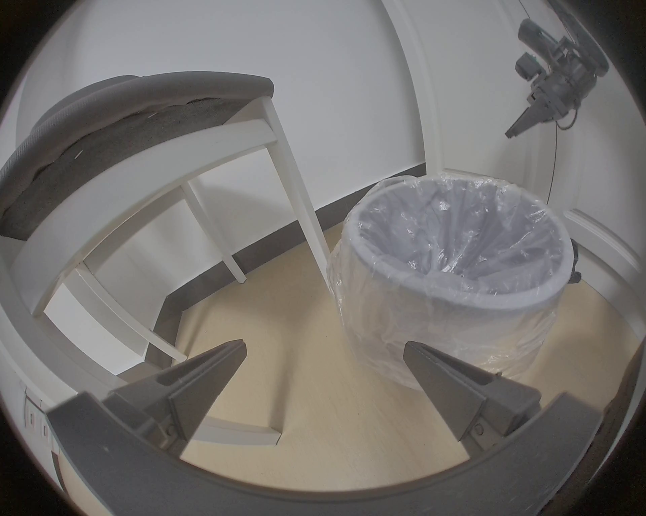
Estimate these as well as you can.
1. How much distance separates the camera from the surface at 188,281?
0.554 metres
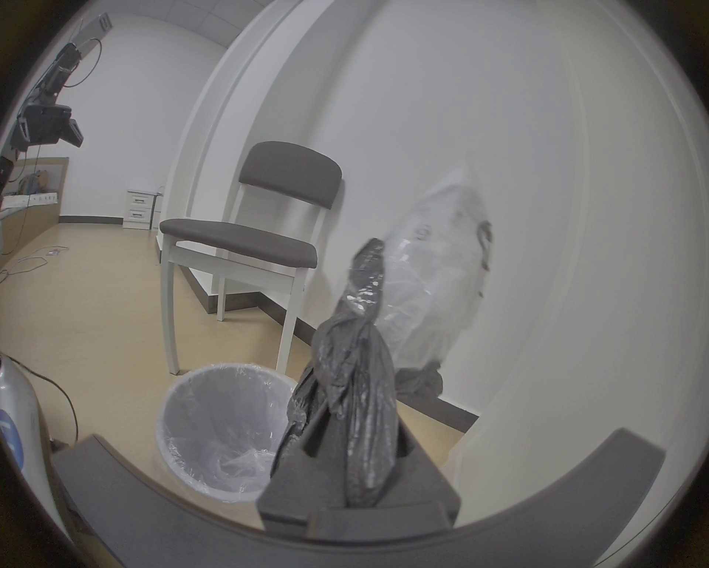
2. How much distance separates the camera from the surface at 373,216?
0.667 metres
